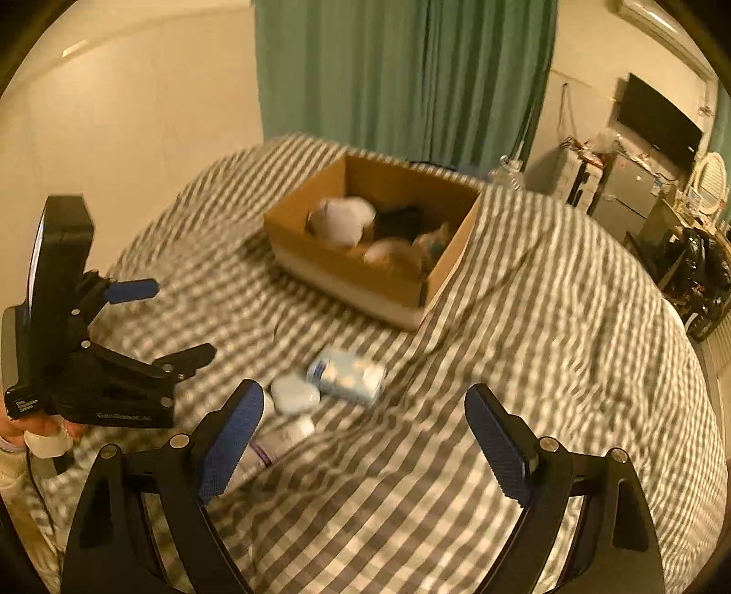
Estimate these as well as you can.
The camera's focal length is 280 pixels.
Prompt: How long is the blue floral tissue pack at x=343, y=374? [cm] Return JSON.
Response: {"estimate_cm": 7.4}

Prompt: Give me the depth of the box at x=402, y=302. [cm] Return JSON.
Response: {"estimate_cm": 28.2}

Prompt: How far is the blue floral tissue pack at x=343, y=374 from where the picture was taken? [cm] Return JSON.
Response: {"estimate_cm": 27.3}

